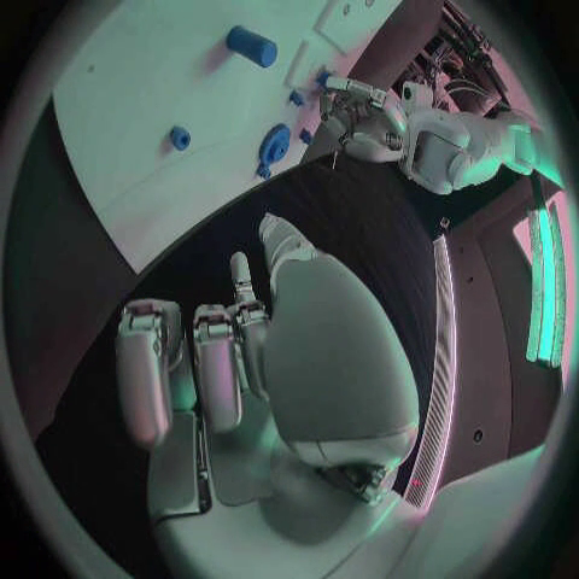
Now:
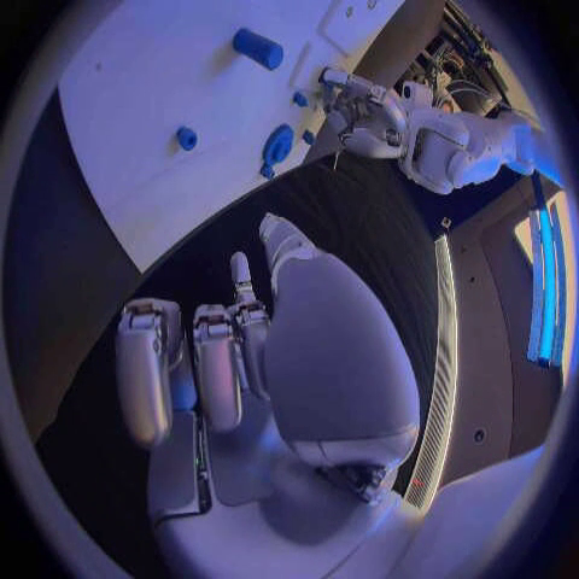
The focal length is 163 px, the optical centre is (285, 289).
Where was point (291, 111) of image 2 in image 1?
[287, 110]
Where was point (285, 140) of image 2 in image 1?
[281, 140]
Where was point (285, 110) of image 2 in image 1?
[281, 109]
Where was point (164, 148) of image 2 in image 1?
[157, 149]
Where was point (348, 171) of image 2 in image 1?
[346, 172]
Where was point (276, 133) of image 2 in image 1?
[272, 133]
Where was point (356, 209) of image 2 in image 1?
[355, 209]
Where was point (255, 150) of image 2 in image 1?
[251, 149]
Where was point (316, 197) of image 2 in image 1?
[315, 197]
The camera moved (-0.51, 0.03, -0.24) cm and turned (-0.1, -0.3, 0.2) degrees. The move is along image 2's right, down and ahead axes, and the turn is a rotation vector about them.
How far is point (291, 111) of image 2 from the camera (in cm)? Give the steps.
In image 1: (287, 110)
Lens distortion: too large to triangulate
Depth by eye: about 18.6 cm
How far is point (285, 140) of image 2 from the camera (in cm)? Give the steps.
In image 1: (281, 140)
Lens distortion: too large to triangulate
Depth by eye: about 21.5 cm
